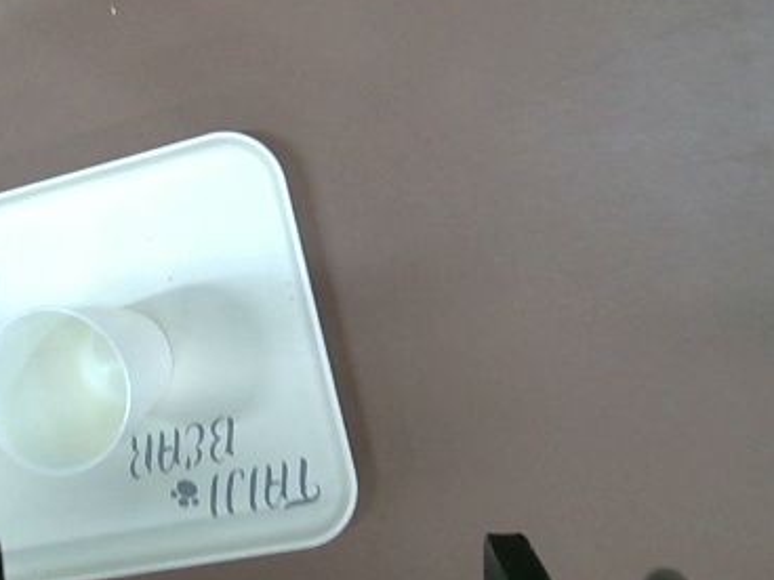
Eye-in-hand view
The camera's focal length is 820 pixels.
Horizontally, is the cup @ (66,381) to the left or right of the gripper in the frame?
left

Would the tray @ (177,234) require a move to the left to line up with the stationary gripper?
no

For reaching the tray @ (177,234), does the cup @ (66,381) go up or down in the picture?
up

